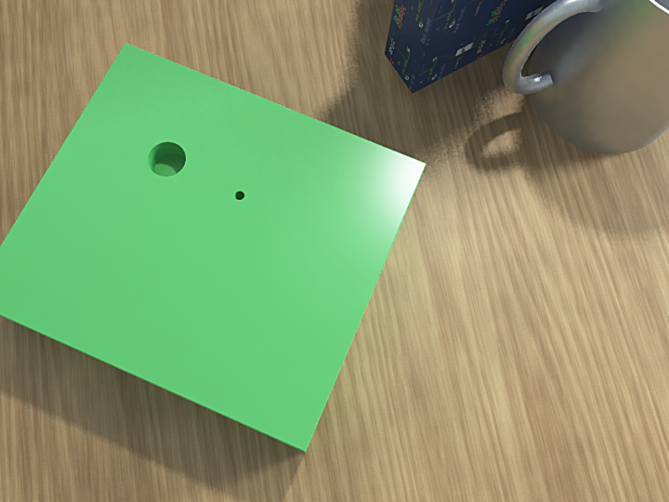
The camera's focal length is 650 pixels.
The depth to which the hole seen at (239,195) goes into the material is 0.4 inches.
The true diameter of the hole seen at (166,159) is 0.8 inches.
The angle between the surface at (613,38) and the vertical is 1 deg.
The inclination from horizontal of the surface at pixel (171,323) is 0 deg.
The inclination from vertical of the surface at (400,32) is 0 deg.
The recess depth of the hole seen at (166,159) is 0.6 inches.
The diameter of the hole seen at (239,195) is 0.2 inches.
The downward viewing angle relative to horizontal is 73 deg.
